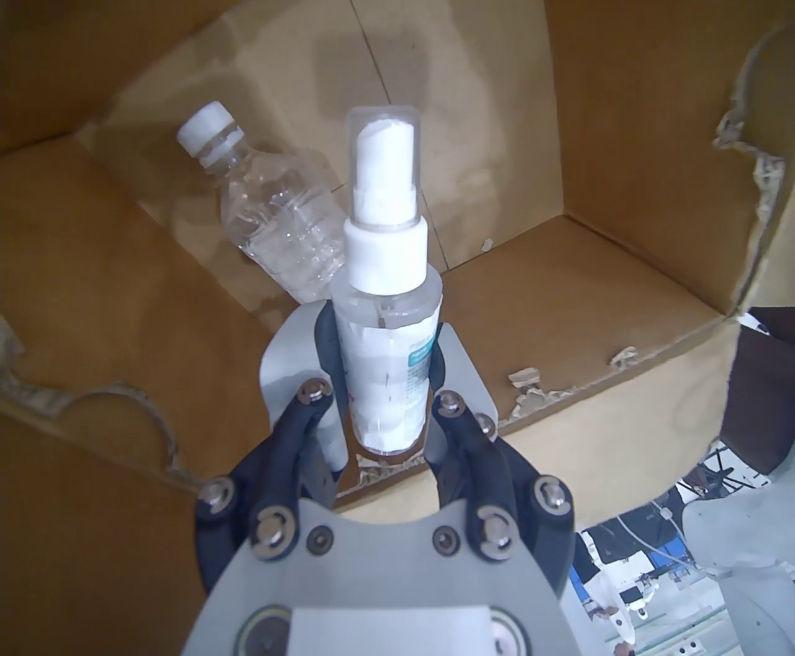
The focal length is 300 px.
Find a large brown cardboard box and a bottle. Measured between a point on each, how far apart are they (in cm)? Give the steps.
Large brown cardboard box: pixel (569, 123), depth ≈ 20.6 cm
Bottle: pixel (387, 290), depth ≈ 9.3 cm
Gap in the image plane ≈ 19.2 cm
Depth gap = 20.6 - 9.3 = 11.3 cm
Total distance = √(gap in the image plane² + depth gap²) = √(19.2² + 11.3²) = 22.3 cm
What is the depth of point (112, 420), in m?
0.119
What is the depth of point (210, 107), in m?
0.145
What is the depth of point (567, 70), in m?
0.185
